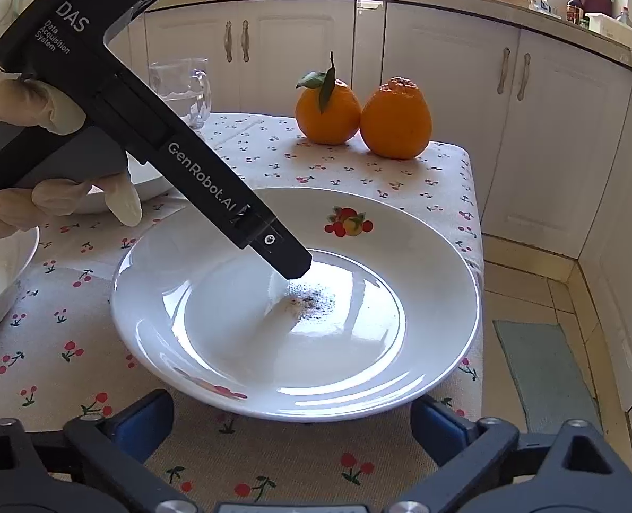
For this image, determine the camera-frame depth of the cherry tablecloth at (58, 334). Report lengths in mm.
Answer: 183 millimeters
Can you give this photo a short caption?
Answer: Gloved hand holding a device over a plate
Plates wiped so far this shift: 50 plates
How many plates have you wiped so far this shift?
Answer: 50 plates
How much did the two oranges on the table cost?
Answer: I can't tell from a photo.
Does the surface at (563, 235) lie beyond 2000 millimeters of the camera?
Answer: nope
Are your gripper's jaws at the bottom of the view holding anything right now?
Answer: No, they look empty and open.
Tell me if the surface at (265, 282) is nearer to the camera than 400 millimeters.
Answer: yep
